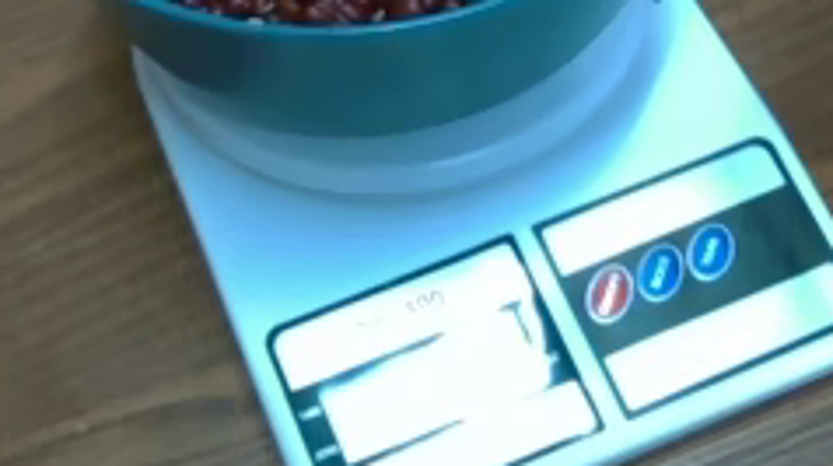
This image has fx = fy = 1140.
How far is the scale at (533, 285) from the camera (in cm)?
30.0
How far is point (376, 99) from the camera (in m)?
0.244
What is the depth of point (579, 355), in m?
0.282
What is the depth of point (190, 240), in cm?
32.1
